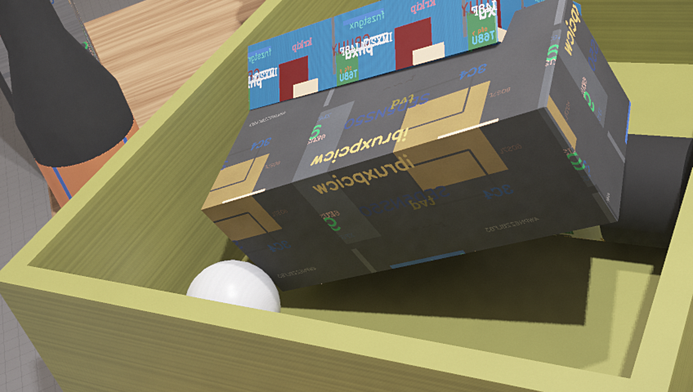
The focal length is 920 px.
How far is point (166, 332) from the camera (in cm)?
38.9
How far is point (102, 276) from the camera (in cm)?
47.6
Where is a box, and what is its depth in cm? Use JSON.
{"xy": [431, 158], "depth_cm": 41.4}
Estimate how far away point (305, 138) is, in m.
0.477
